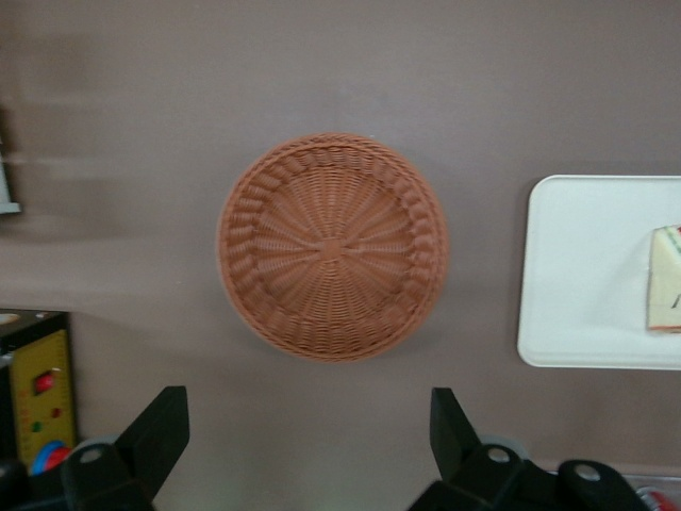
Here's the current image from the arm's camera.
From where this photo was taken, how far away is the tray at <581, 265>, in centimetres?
55.9

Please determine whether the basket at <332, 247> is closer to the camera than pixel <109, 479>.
No

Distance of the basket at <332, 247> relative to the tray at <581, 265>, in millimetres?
340

